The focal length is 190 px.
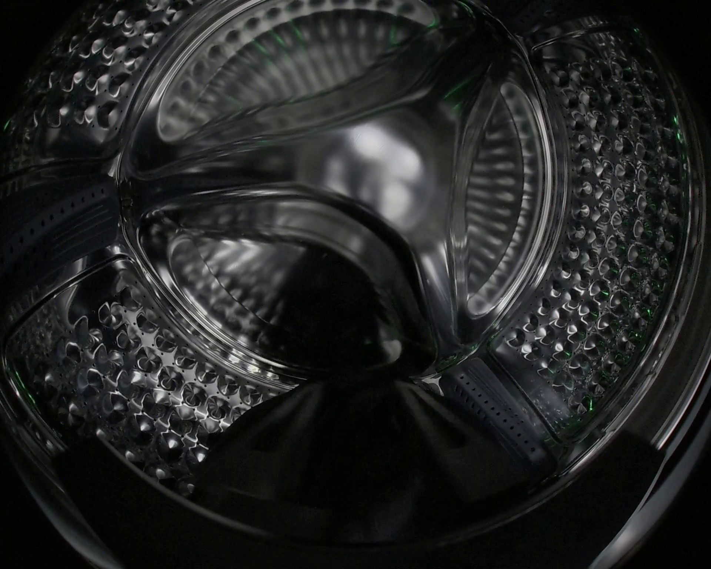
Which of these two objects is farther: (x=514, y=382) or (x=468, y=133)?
(x=514, y=382)

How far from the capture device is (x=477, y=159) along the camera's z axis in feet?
0.414

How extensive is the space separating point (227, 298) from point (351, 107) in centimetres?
20.1

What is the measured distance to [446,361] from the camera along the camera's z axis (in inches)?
9.18

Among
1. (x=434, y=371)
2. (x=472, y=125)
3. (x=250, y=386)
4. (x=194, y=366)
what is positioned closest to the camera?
(x=472, y=125)

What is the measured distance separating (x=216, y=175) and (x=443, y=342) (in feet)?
0.919

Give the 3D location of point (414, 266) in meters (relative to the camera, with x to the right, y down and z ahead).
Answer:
(0.049, -0.014, 0.156)

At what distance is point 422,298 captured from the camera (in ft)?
0.570

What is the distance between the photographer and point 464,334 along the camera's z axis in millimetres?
224

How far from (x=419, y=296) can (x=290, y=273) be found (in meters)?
0.118

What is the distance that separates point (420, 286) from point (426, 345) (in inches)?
3.64

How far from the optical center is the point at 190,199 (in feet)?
0.388

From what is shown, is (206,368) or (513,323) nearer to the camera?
(206,368)

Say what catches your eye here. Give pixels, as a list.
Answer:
- dark garment (355, 451)

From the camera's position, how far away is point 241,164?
109 mm

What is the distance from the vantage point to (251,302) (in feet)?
0.600

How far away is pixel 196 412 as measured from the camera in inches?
4.98

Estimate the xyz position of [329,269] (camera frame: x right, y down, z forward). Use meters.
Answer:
(-0.021, -0.012, 0.161)
